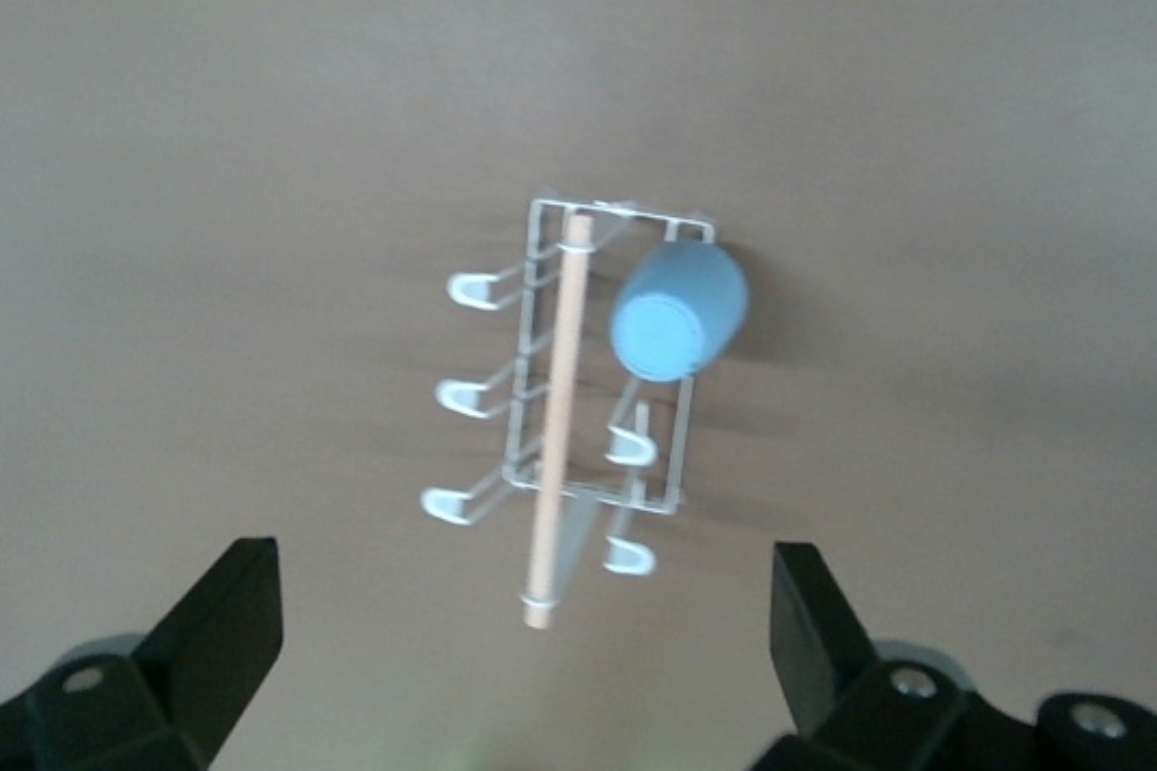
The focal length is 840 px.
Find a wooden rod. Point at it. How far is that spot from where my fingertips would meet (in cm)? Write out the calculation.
Where the fingertips would meet: at (525, 591), depth ≈ 16.4 cm
Wooden rod: at (539, 595), depth ≈ 49.4 cm
Ahead = object depth - fingertip depth = 49.4 - 16.4 = 33.0 cm
Right of the fingertips ≈ -1.2 cm
Down from the fingertips ≈ 12.7 cm
Distance = √(ahead² + right² + down²) = √(33.0² + (-1.2)² + 12.7²) = 35.4 cm
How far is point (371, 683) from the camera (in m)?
0.74
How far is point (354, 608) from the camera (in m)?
0.73
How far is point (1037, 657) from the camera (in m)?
0.61
